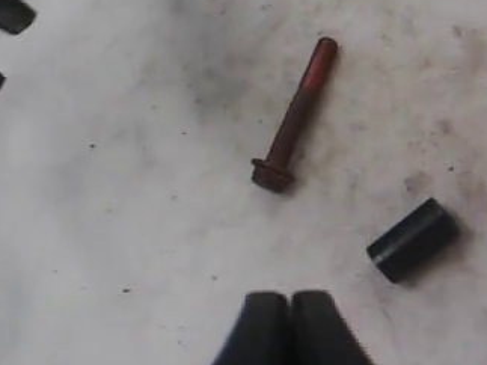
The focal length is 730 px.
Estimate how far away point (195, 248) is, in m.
0.335
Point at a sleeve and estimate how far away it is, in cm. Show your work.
Position in the image: (412, 240)
Endpoints: (377, 269), (448, 214)
Span in pixels = sqrt((448 - 377)^2 + (269 - 214)^2) = 90 px
Actual span ≈ 3.4 cm
Depth = focal length * actual span / span in pixels = 730 * 3.4 / 90 = 27.6 cm
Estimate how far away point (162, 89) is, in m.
0.368
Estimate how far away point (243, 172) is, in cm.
33.6
